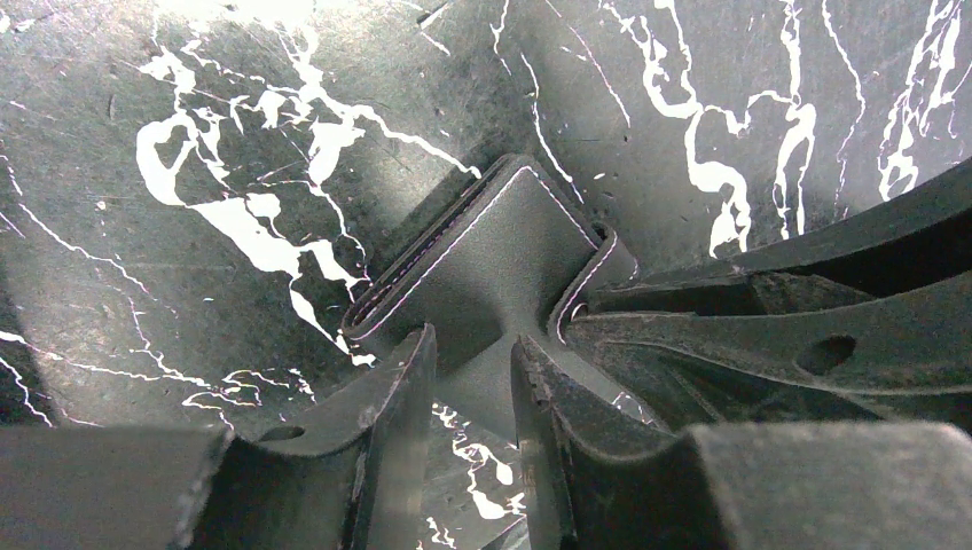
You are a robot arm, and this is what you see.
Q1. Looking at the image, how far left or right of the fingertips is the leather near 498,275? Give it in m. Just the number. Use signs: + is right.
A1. 0.009

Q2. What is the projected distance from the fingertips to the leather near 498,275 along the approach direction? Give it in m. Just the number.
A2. 0.016

